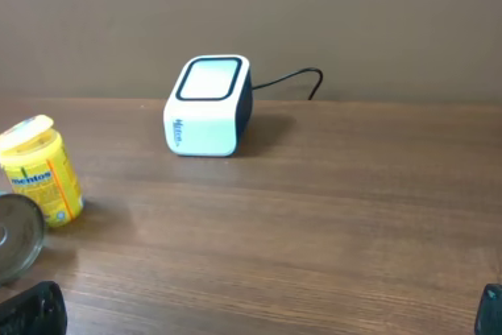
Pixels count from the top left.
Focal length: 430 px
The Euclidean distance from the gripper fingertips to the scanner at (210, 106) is 16.4 inches.
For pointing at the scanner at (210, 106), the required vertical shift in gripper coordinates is down.
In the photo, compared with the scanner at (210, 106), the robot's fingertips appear lower.
